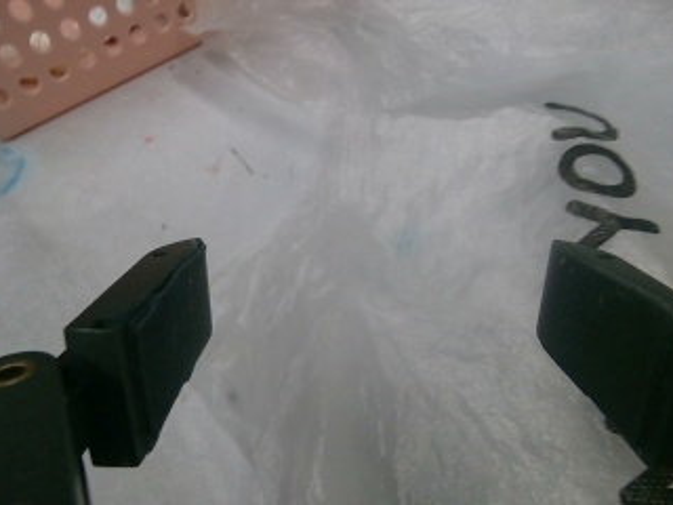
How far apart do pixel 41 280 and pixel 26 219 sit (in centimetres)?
3.8

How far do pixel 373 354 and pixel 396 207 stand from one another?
0.206 ft

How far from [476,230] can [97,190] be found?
16.5cm

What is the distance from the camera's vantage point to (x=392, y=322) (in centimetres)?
15.1

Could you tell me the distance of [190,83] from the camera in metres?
0.248

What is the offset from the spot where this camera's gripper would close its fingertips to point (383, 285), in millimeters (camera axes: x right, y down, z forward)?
(7, 5, 48)

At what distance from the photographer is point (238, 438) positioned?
137 mm

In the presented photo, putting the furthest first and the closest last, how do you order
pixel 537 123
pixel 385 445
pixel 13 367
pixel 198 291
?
pixel 537 123 > pixel 385 445 > pixel 198 291 > pixel 13 367

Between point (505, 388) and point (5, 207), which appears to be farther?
point (5, 207)

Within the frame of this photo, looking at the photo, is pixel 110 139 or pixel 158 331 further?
pixel 110 139

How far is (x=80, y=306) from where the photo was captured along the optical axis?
171mm

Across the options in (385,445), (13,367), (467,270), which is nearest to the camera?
(13,367)

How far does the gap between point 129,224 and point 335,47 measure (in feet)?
0.488

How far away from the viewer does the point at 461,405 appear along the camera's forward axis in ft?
0.438

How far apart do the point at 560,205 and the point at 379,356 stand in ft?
0.287

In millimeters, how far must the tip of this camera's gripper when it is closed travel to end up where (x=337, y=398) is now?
48

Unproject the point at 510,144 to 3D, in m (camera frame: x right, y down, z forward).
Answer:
(0.073, -0.045, 0.191)

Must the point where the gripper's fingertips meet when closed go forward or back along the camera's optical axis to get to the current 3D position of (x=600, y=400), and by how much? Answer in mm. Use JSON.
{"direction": "back", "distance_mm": 34}

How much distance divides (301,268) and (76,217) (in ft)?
0.345

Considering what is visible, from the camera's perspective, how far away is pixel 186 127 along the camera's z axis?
227mm

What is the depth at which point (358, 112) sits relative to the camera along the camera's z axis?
0.220 m

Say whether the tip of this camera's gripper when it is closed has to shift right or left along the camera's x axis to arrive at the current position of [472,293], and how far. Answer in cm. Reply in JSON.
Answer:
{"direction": "right", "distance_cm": 3.6}

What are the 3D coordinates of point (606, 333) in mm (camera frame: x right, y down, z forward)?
(46, 14, 78)

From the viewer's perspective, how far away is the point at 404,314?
0.152 meters

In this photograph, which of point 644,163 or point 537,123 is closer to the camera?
point 644,163

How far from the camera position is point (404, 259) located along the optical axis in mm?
166

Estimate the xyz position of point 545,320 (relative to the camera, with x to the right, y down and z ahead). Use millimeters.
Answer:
(43, 14, 94)
